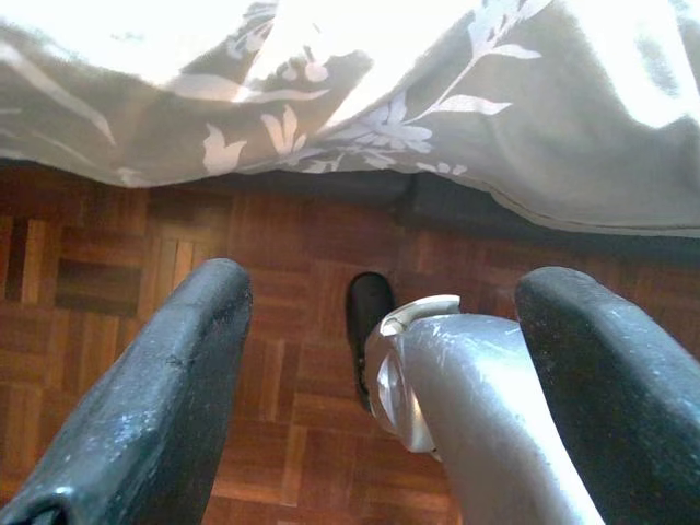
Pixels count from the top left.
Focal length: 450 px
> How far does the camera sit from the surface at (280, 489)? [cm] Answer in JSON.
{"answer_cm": 71.0}
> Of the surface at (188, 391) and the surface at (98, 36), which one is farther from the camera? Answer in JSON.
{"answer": "surface at (98, 36)"}
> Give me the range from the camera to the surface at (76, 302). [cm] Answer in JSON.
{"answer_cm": 69.2}
